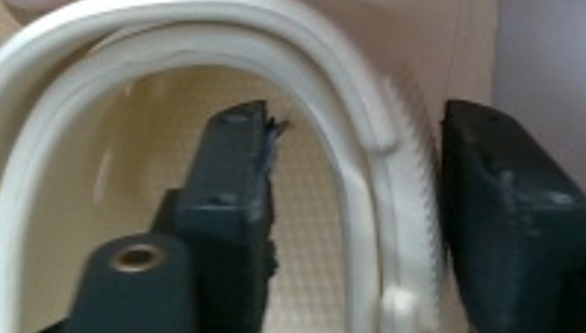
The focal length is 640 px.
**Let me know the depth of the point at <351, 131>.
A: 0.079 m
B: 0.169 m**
A

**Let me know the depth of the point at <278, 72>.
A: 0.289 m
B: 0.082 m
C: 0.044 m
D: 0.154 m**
B

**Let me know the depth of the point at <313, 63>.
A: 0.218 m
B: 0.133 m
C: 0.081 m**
C

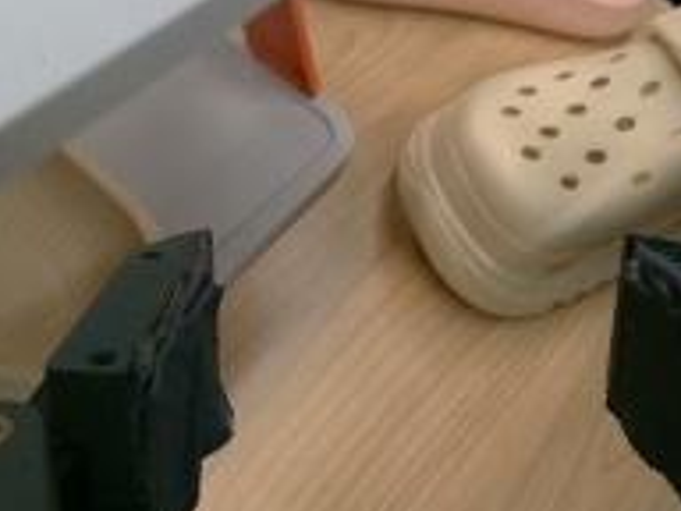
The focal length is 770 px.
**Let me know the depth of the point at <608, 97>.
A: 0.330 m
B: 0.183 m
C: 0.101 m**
A

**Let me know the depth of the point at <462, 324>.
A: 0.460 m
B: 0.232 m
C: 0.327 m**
C

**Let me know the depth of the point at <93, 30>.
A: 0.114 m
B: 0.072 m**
A

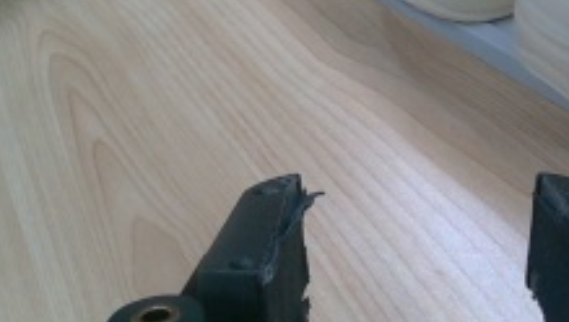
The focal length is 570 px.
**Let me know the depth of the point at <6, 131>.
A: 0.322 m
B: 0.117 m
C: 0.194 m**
A

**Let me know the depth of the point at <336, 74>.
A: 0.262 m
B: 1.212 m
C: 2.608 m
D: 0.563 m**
A

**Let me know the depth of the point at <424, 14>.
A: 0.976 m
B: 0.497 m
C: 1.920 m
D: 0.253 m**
D

